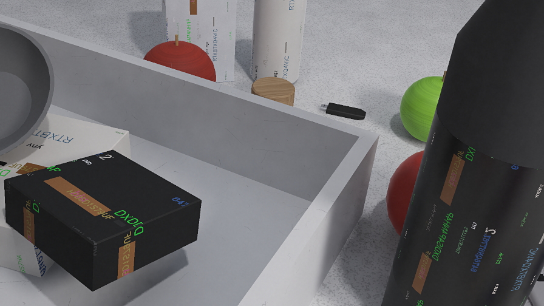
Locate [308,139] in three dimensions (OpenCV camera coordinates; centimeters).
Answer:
(2.7, -1.0, 40.9)

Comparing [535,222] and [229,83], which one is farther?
[229,83]

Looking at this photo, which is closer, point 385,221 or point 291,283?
point 291,283

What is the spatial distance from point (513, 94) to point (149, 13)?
599 mm

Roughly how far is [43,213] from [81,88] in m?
0.216

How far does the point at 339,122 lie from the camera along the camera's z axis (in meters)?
0.401

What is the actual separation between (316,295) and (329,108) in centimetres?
23.5

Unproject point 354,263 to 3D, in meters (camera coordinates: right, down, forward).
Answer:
(0.058, 0.078, 0.392)

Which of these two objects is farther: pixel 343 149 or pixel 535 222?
pixel 343 149

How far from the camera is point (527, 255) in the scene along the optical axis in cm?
26.9

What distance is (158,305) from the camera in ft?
1.136

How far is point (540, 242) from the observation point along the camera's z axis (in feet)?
0.871

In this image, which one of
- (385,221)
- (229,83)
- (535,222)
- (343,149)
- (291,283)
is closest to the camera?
(535,222)

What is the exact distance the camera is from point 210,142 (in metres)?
0.458

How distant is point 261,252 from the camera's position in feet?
1.278

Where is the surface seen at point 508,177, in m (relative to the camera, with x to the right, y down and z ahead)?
(0.104, 0.011, 0.243)

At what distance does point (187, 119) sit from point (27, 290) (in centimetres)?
17.8

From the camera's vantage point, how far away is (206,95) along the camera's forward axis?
434 millimetres

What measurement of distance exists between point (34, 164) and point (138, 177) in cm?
8.8

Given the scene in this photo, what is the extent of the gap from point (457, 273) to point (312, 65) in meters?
0.400

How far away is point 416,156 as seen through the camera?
0.390 m

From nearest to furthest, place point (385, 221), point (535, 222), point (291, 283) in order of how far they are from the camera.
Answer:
point (535, 222) → point (291, 283) → point (385, 221)

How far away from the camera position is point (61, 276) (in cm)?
35.9
